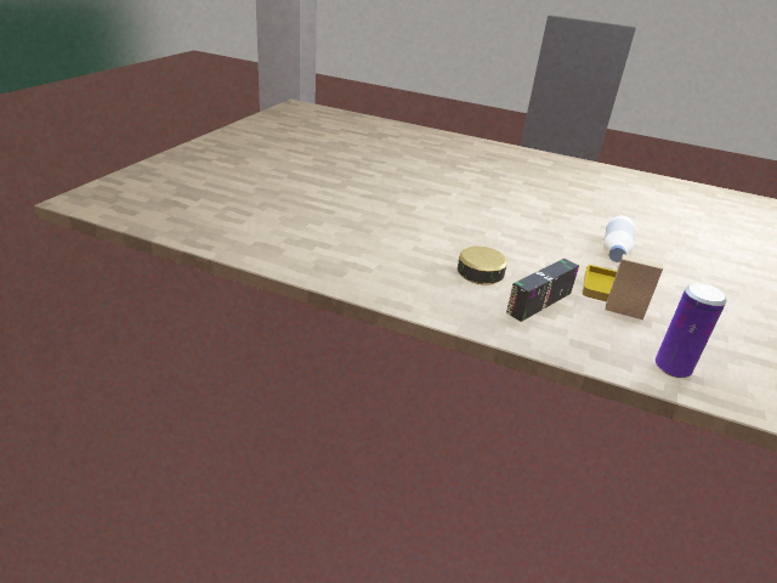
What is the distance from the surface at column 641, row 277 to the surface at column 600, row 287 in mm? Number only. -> 108
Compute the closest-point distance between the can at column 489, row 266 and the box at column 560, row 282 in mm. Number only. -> 65
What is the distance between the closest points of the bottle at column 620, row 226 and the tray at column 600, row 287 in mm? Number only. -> 42
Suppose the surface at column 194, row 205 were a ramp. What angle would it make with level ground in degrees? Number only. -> 0
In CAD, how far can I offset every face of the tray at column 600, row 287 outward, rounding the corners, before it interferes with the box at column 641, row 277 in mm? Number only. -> 10
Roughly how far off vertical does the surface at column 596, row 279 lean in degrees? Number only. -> 89
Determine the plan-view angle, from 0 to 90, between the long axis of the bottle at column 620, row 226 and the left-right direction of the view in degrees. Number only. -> 69
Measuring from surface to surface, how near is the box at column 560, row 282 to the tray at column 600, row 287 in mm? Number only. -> 21
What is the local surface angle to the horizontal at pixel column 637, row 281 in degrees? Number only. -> 90
